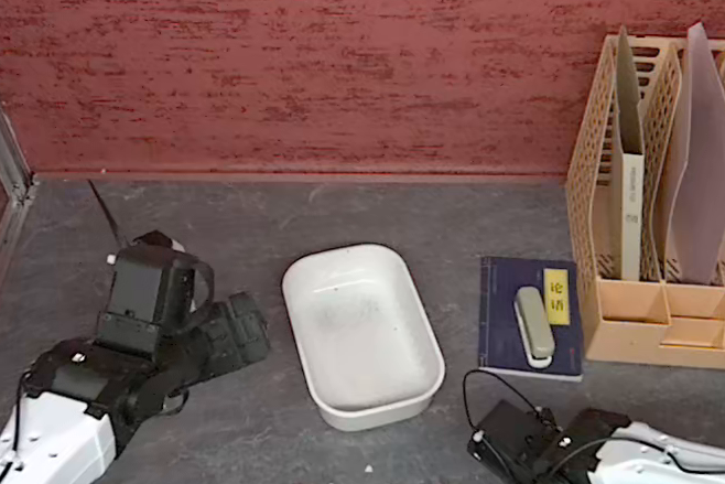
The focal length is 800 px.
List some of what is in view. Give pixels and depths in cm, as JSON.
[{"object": "beige stapler", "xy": [529, 311], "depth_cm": 103.5}, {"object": "translucent plastic folder sheet", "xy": [705, 193], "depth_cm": 97.5}, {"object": "dark blue notebook", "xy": [500, 346], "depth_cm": 103.5}, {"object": "white booklet in organizer", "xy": [635, 164], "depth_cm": 85.8}]
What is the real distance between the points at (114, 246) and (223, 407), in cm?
41.5
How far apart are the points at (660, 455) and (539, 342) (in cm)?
41.3
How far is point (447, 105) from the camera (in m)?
1.158
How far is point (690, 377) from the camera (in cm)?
102.0
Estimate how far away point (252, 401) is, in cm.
99.1
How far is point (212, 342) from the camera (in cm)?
73.6
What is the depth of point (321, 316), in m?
1.066
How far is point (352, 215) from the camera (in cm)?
119.3
